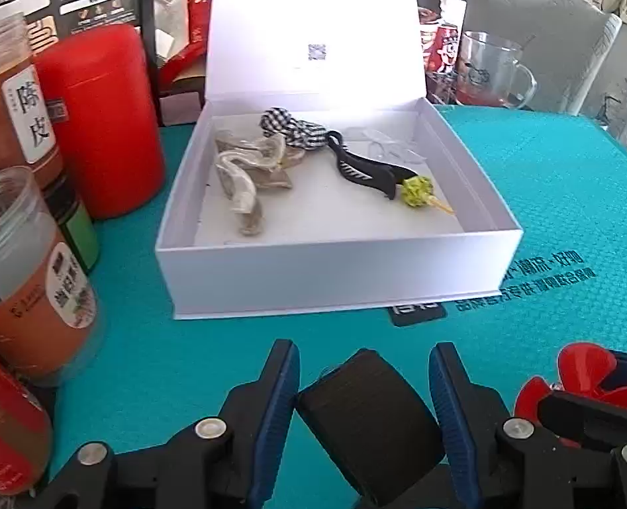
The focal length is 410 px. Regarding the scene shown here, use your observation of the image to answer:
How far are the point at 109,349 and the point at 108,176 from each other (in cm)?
14.5

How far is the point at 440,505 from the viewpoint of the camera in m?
0.164

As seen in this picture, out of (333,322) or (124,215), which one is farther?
(124,215)

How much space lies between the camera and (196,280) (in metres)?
0.229

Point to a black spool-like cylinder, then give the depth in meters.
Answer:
(372, 423), 0.097 meters

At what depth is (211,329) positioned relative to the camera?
245mm

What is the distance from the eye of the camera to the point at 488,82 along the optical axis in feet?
1.525

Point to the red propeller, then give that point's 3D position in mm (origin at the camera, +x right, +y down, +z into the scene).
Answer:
[584,377], at (98, 47, 121)

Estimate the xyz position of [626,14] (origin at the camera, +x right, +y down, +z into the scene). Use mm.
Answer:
(1771, -1410, 1517)

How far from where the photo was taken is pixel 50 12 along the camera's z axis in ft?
0.905

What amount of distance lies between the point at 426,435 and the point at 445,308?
6.61 inches

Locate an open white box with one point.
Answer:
(336, 271)

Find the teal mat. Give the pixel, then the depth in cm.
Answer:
(594,208), 33.9 cm

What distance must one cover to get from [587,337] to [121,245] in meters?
0.356

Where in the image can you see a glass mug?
[491,73]

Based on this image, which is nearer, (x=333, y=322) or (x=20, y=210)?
(x=20, y=210)

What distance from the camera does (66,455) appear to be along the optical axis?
178 millimetres

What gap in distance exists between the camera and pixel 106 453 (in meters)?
0.068

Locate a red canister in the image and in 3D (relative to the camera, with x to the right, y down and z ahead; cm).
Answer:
[100, 119], at (-16.5, -10.0, 26.8)

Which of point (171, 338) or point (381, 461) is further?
point (171, 338)

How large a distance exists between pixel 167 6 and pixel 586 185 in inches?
21.31

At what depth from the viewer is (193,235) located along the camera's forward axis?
0.296 meters

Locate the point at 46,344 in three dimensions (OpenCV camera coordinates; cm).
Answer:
(-15.3, 5.1, 19.1)
